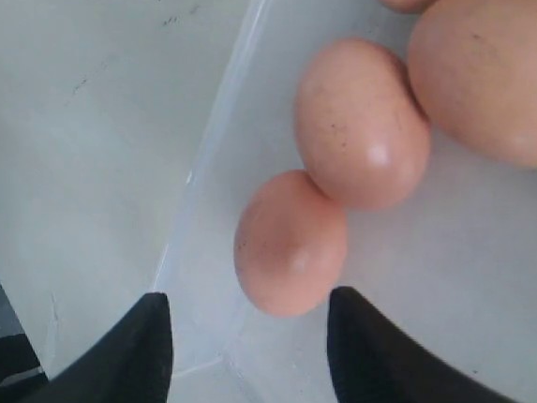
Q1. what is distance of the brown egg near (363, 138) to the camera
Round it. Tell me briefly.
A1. Seen from the camera, the brown egg near (363, 138) lies at a depth of 14 cm.

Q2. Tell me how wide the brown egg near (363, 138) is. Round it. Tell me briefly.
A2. The real width of the brown egg near (363, 138) is roughly 4 cm.

